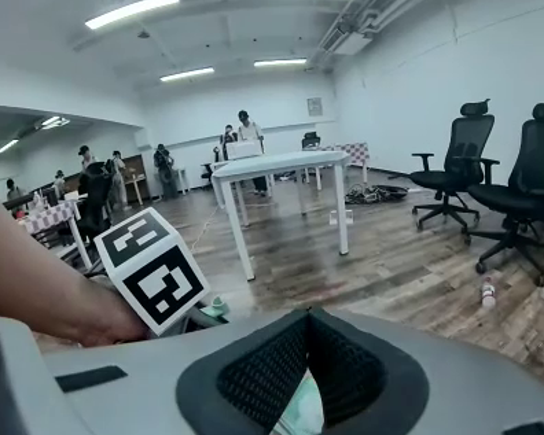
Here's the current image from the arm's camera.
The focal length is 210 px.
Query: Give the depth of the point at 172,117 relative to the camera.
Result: 5.33 m
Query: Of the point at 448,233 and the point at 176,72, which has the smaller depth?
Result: the point at 448,233
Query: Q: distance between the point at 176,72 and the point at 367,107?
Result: 4.74 m
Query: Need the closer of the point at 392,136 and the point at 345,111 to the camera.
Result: the point at 392,136
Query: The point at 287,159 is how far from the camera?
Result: 1.23 m
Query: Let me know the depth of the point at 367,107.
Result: 4.09 m
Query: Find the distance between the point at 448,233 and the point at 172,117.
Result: 6.53 m
